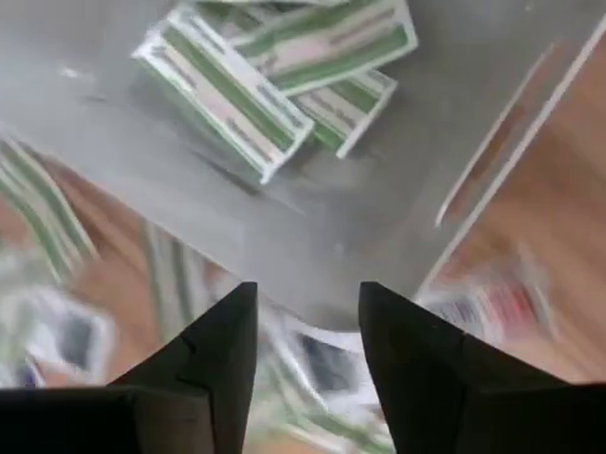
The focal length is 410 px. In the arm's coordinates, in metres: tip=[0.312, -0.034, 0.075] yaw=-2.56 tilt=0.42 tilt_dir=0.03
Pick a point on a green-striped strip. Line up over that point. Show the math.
Green-striped strip: pixel (201, 62)
Spot straight below the gripper: (361, 246)
Error right in the picture ≈ -0.066 m
Error up in the picture ≈ 0.079 m
Picture right, in the arm's axes = (cos(yaw), sin(yaw)) = (cos(-2.56), sin(-2.56)) = (-0.836, -0.549)
Picture up, in the arm's axes = (-sin(yaw), cos(yaw)) = (0.549, -0.836)
Move = error right × picture right + error up × picture up = -0.066 × (-0.836, -0.549) + 0.079 × (0.549, -0.836) = (0.099, -0.030) m
Goal = tip + move = (0.312, -0.034) + (0.099, -0.030) = (0.411, -0.064) m
Distance to move = √(0.099² + (-0.030)²) = 0.103 m
Lined up to begin with (within 0.02 m)? 0.103 ≥ 0.02, so no
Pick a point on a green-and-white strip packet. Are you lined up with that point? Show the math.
Green-and-white strip packet: pixel (255, 119)
Spot straight below the gripper: (361, 246)
Error right in the picture ≈ -0.043 m
Error up in the picture ≈ 0.056 m
Picture right, in the arm's axes = (cos(yaw), sin(yaw)) = (cos(-2.56), sin(-2.56)) = (-0.836, -0.549)
Picture up, in the arm's axes = (-sin(yaw), cos(yaw)) = (0.549, -0.836)
Move = error right × picture right + error up × picture up = -0.043 × (-0.836, -0.549) + 0.056 × (0.549, -0.836) = (0.067, -0.023) m
Goal = tip + move = (0.312, -0.034) + (0.067, -0.023) = (0.379, -0.057) m
Distance to move = √(0.067² + (-0.023)²) = 0.071 m
Lined up (within 0.02 m)? 0.071 ≥ 0.02, so no
